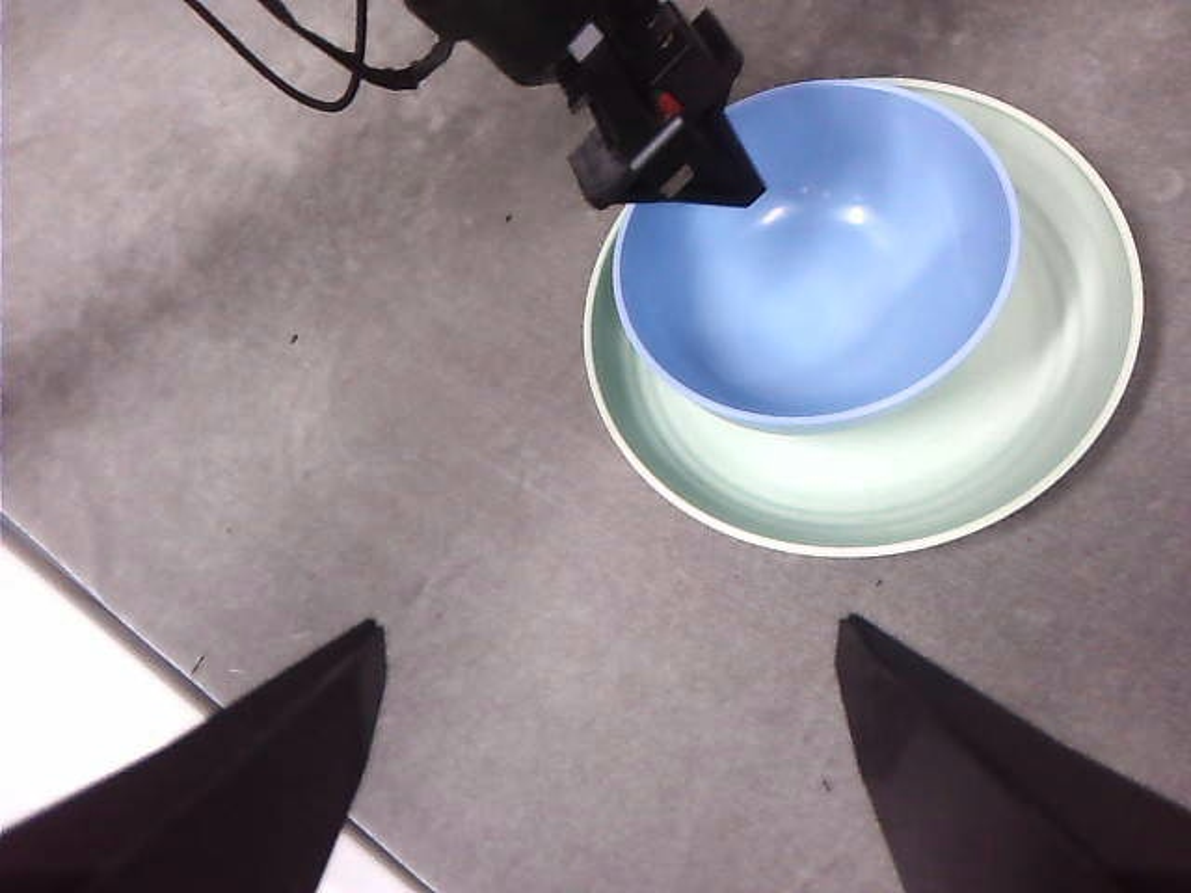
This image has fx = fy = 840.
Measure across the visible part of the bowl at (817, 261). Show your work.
Physical span ≈ 13.3 cm
Opposite edges: (687, 393), (961, 120)
Span in the image = √((961 − 687)² + (393 − 120)²) = 387 px
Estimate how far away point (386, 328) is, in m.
0.403
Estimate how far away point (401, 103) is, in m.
0.453
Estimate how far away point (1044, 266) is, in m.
0.323
